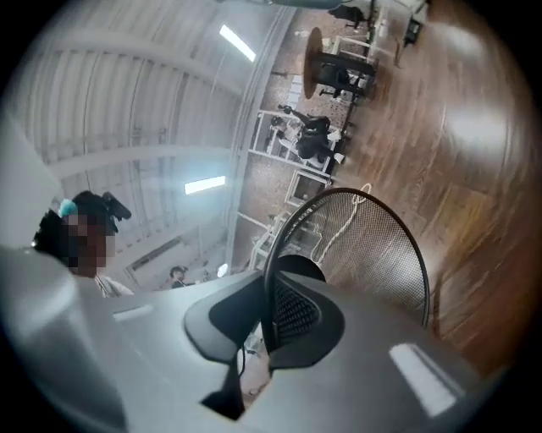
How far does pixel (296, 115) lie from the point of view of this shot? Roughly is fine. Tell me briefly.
The distance between the lens and pixel (296, 115) is 172 centimetres.
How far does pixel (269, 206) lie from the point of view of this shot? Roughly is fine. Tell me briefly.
The distance between the lens and pixel (269, 206) is 384 centimetres.
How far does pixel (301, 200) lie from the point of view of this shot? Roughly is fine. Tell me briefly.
The distance between the lens and pixel (301, 200) is 338 centimetres.
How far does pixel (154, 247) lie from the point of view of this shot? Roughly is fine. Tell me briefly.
The distance between the lens and pixel (154, 247) is 231 centimetres.
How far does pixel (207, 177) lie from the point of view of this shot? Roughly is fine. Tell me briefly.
The distance between the lens and pixel (207, 177) is 314 centimetres.
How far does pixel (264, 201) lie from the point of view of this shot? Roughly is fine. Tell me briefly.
The distance between the lens and pixel (264, 201) is 385 centimetres.
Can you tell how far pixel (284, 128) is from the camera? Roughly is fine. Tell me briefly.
From where the picture was taken, pixel (284, 128) is about 167 centimetres away.
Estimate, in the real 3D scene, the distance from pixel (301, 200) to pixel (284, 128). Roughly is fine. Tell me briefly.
distance from pixel (301, 200) to pixel (284, 128) is roughly 204 centimetres
